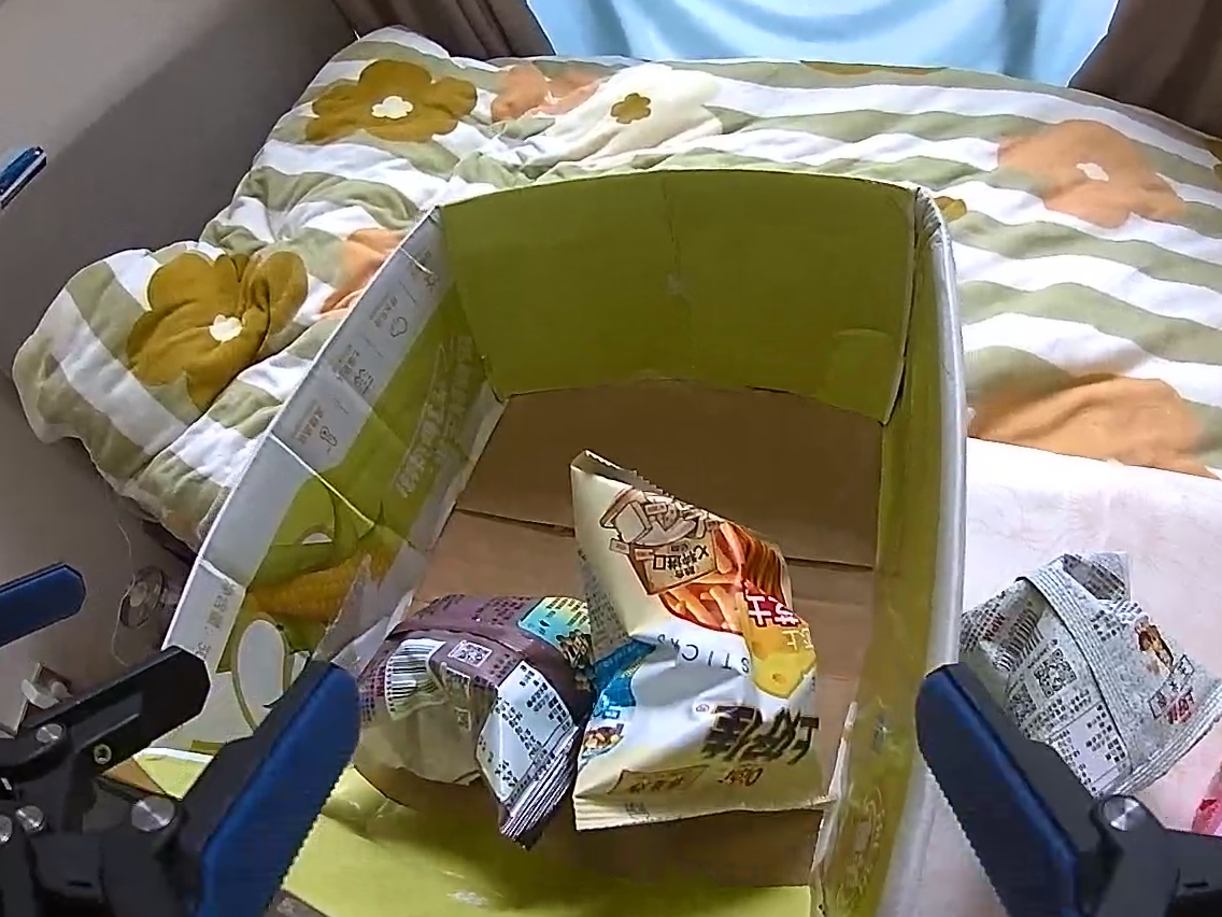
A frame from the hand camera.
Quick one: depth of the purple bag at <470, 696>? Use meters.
The depth is 0.211 m.

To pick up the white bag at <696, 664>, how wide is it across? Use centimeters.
It measures about 7.5 cm.

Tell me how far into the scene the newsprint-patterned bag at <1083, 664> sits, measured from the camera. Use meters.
I'd say 0.184 m.

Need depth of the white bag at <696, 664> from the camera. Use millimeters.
Estimated at 186 mm.

